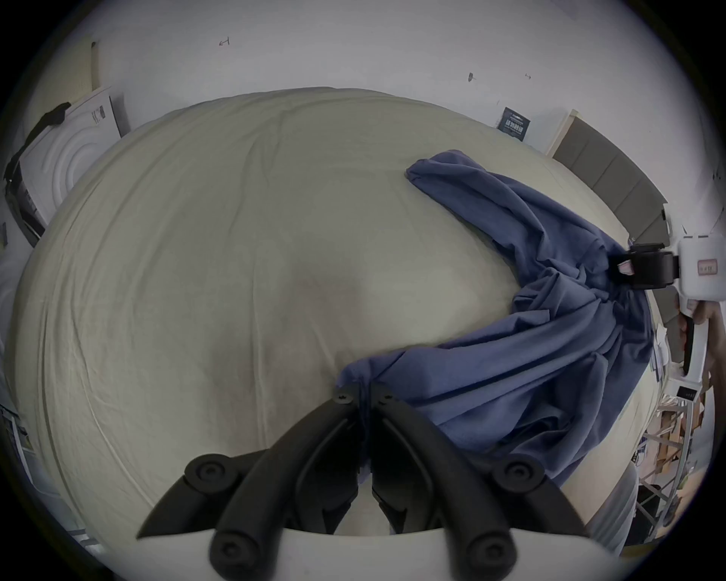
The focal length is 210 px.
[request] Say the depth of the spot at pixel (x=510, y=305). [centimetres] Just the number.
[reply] 14.7
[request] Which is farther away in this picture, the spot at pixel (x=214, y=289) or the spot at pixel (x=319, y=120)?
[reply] spot at pixel (x=319, y=120)
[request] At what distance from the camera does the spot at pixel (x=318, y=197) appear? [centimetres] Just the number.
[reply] 16.9
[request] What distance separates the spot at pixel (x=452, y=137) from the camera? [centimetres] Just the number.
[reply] 33.1
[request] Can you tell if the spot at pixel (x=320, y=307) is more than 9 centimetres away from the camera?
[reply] yes
